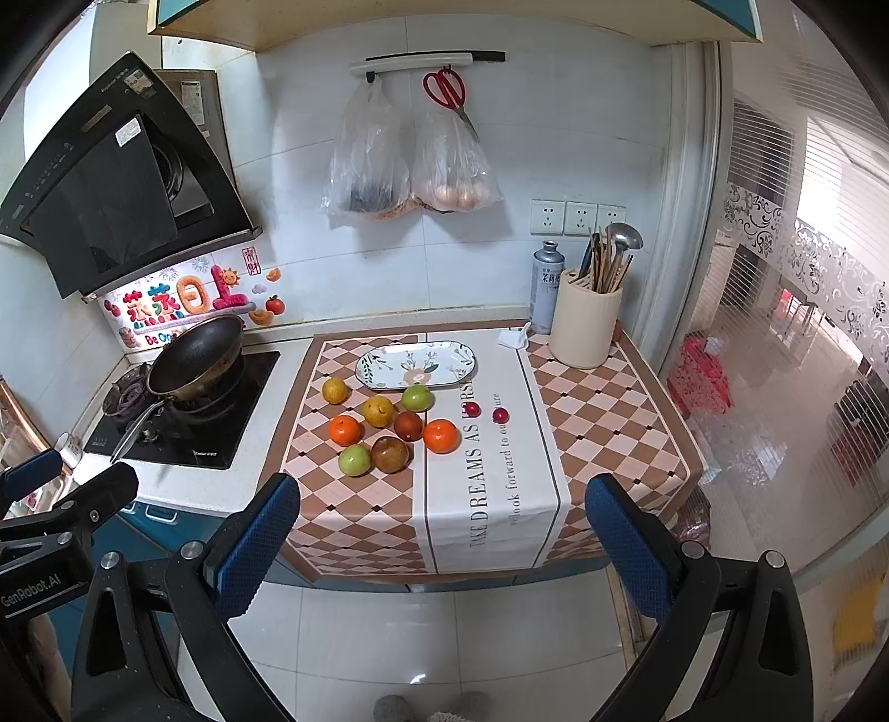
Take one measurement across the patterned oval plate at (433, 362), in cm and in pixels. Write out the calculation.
Physical span ~ 28.2 cm
Edge pixels: (356, 369), (475, 361)
Apparent span = sqrt((475 - 356)**2 + (369 - 361)**2) = 119 px
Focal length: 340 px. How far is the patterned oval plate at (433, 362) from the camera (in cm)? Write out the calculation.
Depth = focal length * physical span / apparent span = 340 * 28.2 / 119 = 80.6 cm
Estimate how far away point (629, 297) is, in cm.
83.5
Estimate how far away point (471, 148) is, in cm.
58.2
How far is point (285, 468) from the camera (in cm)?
61.2
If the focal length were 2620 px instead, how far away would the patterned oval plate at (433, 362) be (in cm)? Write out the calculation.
Depth = focal length * physical span / apparent span = 2620 * 28.2 / 119 = 620.9 cm
